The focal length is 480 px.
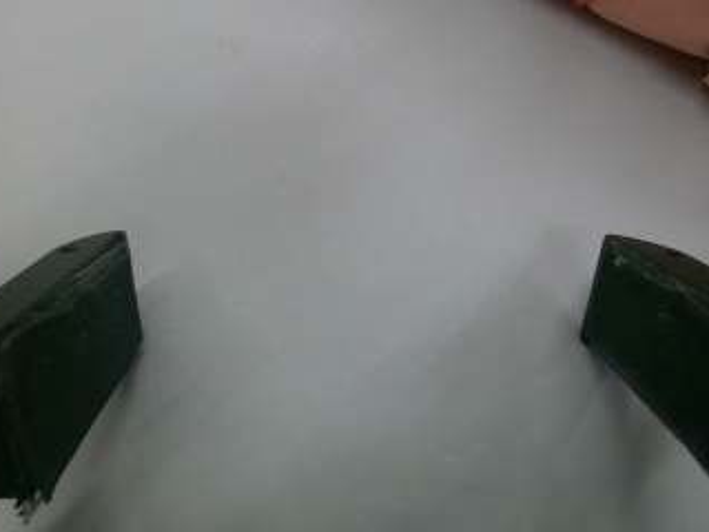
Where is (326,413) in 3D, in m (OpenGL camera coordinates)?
(-0.006, -0.029, -0.094)

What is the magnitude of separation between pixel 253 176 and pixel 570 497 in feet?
0.29

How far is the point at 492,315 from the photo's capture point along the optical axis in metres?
0.10

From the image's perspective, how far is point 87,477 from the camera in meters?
0.08

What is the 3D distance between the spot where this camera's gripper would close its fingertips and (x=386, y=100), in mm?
46

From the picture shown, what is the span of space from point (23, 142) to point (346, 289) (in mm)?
77

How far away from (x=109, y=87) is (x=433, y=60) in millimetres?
80

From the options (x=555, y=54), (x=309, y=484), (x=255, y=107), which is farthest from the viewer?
(x=555, y=54)

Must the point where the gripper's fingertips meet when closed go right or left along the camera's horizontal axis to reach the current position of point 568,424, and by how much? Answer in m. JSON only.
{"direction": "right", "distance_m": 0.038}

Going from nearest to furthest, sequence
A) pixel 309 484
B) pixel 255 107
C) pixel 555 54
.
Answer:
pixel 309 484
pixel 255 107
pixel 555 54

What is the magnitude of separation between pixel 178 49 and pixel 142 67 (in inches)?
0.40

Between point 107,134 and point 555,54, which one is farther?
point 555,54

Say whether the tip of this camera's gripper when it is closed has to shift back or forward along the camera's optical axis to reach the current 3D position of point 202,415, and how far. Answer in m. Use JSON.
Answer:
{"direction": "back", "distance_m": 0.022}

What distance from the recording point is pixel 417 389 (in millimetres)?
97

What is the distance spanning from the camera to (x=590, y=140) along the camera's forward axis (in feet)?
0.40

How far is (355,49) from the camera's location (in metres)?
0.12

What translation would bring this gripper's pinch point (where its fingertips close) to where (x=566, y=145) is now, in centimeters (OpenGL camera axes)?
(4.7, 3.6, -0.6)

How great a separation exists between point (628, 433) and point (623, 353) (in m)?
0.02

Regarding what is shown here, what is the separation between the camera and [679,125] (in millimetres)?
132

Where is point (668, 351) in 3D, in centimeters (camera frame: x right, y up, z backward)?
(4.7, -1.3, -7.5)

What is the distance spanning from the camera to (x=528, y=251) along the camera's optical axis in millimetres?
107

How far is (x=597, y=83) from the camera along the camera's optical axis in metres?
0.14

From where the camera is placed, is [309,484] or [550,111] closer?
[309,484]

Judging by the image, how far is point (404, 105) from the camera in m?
0.12

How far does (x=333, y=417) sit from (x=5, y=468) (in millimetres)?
54

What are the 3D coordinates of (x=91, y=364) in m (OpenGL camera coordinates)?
(-0.040, -0.015, -0.070)
